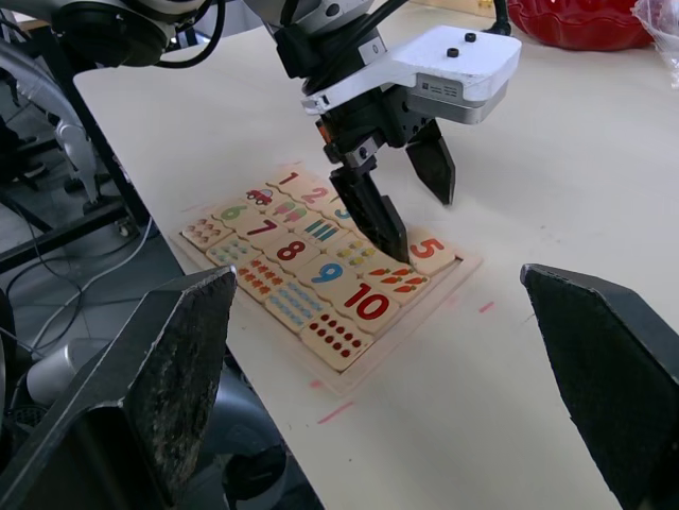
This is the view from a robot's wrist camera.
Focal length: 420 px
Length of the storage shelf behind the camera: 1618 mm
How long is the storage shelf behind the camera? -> 1618 mm
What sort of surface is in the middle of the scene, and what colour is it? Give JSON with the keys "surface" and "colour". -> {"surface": "tabletop", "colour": "white"}
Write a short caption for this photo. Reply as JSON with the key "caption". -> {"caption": "A robot gripper reaching over a wooden number puzzle"}
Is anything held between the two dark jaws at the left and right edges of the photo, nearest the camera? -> No, those jaws are open and aren't holding anything.
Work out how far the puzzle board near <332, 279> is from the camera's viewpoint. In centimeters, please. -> 27 cm
